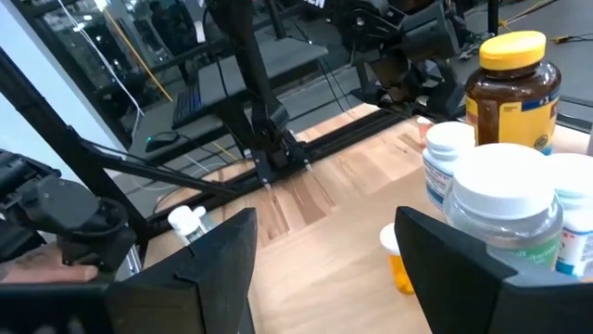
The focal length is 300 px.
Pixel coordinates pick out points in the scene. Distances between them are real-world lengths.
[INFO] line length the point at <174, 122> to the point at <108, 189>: 52.3 cm
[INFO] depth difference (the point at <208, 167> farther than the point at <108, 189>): 28.0 cm
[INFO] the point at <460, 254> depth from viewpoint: 6.9 cm
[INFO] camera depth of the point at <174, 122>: 110.6 cm
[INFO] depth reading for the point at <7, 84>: 49.8 cm
